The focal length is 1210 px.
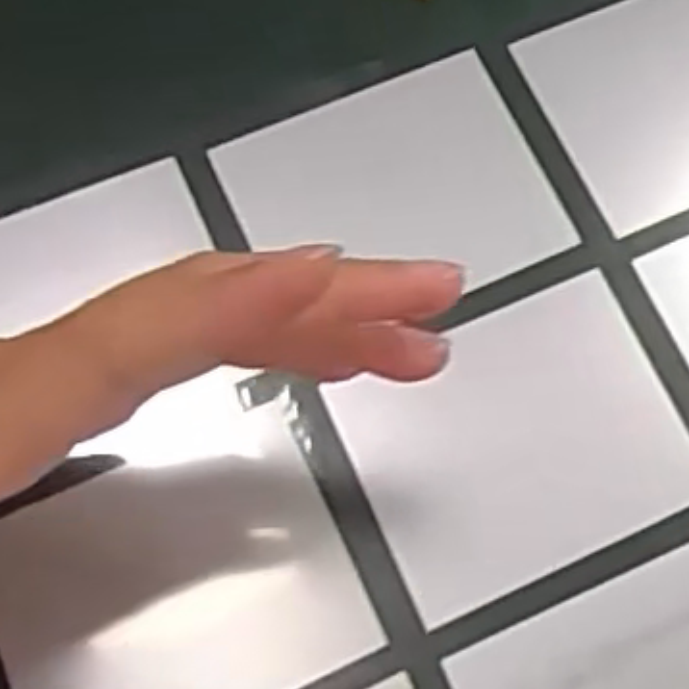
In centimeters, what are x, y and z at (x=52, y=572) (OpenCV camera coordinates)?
(-8.4, 6.5, 35.7)

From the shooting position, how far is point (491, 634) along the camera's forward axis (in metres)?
0.36

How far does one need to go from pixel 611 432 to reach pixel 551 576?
0.159 feet

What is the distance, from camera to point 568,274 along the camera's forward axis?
390mm

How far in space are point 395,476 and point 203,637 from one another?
0.239ft

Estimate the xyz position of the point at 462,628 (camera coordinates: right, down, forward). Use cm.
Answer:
(3.5, 8.2, 35.8)

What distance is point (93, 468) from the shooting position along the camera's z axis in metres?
0.37

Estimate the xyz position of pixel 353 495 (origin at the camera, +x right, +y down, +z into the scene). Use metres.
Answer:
(0.003, 0.046, 0.371)

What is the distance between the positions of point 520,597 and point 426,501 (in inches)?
1.55

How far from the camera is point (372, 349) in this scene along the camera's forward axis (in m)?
0.26

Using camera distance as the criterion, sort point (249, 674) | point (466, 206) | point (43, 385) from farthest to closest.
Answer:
point (466, 206) > point (249, 674) > point (43, 385)

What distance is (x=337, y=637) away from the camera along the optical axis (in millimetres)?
357

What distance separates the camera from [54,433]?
0.751ft

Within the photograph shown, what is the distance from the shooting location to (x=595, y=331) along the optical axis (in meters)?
0.39

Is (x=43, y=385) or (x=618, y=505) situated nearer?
(x=43, y=385)

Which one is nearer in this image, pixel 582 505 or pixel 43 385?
pixel 43 385

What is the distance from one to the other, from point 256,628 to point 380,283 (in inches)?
6.02

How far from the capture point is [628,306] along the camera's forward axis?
1.283 feet

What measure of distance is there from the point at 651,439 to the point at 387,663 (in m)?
0.10

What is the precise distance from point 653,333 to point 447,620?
0.11 m

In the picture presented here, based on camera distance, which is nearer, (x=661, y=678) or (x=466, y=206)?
(x=661, y=678)

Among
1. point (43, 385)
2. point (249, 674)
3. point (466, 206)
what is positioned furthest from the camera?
point (466, 206)

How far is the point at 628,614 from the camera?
0.36 metres
